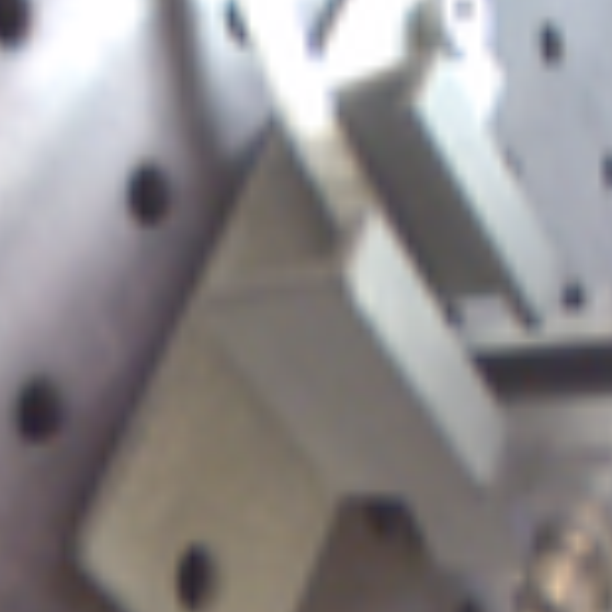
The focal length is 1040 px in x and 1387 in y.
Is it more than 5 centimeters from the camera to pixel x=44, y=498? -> Yep
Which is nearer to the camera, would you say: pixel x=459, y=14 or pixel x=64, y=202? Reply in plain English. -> Should be pixel x=64, y=202.
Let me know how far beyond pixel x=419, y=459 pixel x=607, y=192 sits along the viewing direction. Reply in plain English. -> Something like 7.1 centimeters.
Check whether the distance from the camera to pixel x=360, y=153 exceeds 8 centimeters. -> Yep
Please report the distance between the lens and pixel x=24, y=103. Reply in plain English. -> Depth: 11.5 centimeters.
